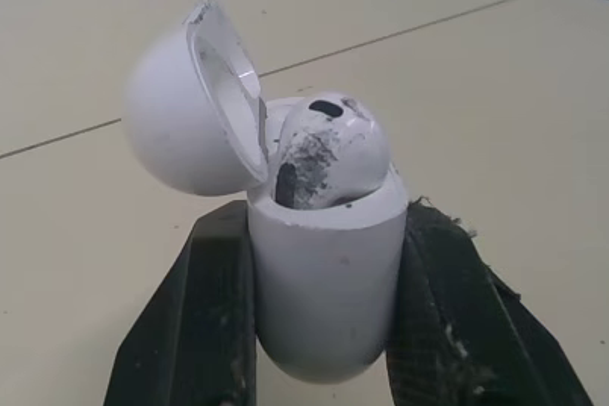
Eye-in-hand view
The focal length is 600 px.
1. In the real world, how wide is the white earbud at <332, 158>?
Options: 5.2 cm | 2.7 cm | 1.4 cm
1.4 cm
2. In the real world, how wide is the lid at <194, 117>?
1.8 cm
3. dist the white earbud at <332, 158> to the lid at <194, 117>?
1.7 cm
